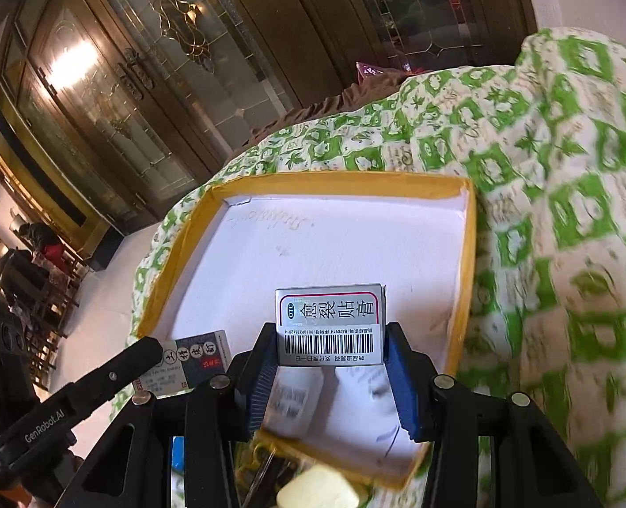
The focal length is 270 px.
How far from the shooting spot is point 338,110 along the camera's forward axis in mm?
498

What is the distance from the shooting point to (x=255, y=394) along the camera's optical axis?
77 mm

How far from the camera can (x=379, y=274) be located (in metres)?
0.22

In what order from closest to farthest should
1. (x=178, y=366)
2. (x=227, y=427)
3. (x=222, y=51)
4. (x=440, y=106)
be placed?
(x=227, y=427), (x=178, y=366), (x=440, y=106), (x=222, y=51)

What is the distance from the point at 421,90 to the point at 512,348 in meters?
0.32

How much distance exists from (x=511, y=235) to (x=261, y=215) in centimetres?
26.9

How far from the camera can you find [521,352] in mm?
118

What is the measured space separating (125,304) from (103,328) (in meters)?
0.34

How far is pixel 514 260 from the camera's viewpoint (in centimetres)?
17.3

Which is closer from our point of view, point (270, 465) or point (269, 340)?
point (269, 340)

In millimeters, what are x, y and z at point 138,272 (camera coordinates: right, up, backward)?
(-273, -27, -359)

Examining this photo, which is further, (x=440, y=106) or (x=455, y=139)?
(x=440, y=106)

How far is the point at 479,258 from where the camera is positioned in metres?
0.19

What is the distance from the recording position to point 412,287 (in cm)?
20.3

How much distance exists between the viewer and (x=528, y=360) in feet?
0.35

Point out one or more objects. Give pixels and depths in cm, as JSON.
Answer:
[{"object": "white bottle", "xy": [293, 398], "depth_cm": 16.9}, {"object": "silver barcoded carton", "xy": [330, 325], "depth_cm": 10.9}]

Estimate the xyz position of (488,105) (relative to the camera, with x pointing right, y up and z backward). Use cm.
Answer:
(18.0, 15.8, -20.8)

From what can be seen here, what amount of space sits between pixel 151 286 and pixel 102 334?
180.7 centimetres
